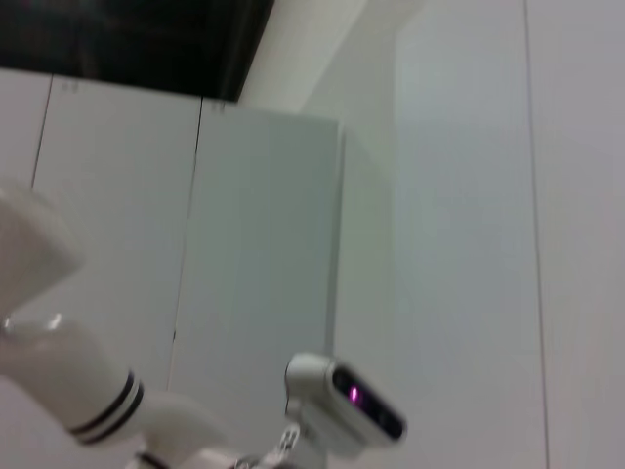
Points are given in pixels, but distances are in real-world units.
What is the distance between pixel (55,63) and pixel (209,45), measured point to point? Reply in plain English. The distance separating pixel (55,63) and pixel (209,45) is roughly 1.10 meters.
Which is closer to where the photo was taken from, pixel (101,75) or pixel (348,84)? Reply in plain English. Pixel (101,75) and pixel (348,84) differ in depth, and the closer of them is pixel (348,84).
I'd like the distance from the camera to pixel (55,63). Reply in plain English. The distance from the camera to pixel (55,63) is 3.96 meters.
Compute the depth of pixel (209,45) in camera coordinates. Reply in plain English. Pixel (209,45) has a depth from the camera of 3.71 meters.
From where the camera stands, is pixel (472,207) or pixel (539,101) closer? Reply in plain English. In this photo, of pixel (472,207) and pixel (539,101), the one closer to the camera is pixel (539,101).
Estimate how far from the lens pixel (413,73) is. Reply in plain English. Pixel (413,73) is at a depth of 1.08 meters.
